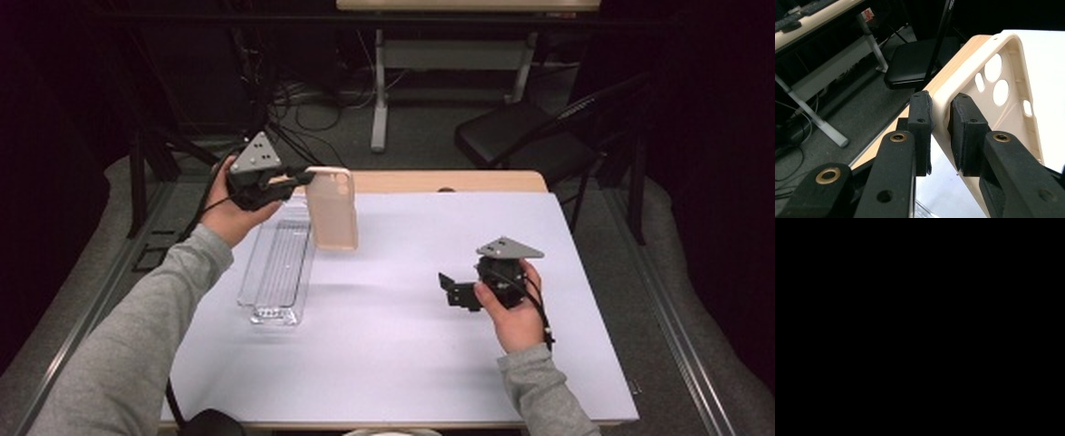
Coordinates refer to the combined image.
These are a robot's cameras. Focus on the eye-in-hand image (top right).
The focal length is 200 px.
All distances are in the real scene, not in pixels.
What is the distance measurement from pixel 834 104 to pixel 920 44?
104.4cm

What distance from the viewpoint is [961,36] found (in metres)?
1.42

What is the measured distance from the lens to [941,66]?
0.83m

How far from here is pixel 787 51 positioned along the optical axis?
796 mm

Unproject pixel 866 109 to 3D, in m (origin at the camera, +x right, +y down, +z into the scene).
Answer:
(-0.426, 0.004, 1.574)

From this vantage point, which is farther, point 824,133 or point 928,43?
point 824,133

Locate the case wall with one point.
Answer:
(1008, 130)

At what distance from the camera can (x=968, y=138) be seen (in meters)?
0.08

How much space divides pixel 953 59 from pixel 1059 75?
0.28 m

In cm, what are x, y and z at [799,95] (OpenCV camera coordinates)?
(-84.1, -9.8, 140.2)

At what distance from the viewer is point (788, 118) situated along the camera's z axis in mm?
1644

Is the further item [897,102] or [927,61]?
[897,102]

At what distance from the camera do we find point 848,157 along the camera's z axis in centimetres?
128.3

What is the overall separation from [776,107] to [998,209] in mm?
1840

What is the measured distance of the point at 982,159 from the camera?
0.08 m

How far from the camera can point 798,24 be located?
38.12 inches

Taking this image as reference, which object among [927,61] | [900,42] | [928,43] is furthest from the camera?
[900,42]

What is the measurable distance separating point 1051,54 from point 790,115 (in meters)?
1.82
